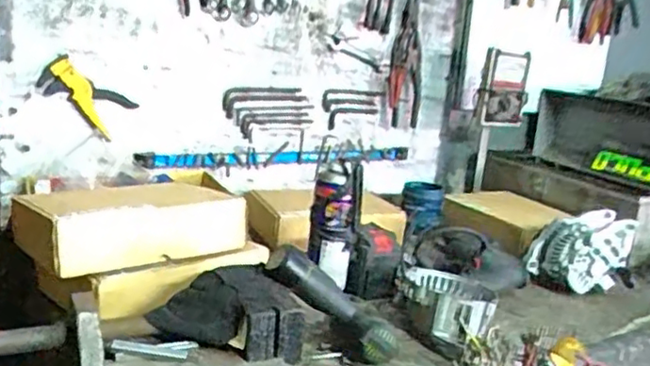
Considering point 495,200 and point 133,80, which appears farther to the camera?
point 495,200

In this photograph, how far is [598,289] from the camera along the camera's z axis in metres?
1.134

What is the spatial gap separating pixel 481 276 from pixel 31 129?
0.857 metres

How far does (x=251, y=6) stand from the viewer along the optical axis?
1361 mm

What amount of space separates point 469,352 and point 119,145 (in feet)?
2.555

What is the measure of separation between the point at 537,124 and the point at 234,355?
1.417 m

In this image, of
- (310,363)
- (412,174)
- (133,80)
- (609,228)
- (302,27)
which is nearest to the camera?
(310,363)

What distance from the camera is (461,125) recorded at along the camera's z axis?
5.720ft

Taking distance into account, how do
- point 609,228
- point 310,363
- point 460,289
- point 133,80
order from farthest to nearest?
point 133,80 → point 609,228 → point 460,289 → point 310,363

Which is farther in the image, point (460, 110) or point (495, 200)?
point (460, 110)

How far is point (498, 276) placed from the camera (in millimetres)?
1099

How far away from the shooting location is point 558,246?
1.159m

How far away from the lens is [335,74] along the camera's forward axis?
4.955 feet

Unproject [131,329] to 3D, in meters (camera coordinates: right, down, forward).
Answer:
(-0.226, 0.171, 0.757)

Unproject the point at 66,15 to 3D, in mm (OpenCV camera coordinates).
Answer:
(-474, -307, 1187)

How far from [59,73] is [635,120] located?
51.26 inches

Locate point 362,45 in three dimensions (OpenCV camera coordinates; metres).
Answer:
(0.086, -0.316, 1.490)

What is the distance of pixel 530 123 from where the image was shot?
190.5cm

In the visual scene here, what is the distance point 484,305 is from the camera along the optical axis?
35.62 inches

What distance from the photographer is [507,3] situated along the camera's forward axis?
6.256 feet

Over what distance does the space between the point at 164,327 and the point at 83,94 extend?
0.626m

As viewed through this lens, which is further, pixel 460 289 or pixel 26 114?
pixel 26 114

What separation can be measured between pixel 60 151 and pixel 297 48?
1.801 ft
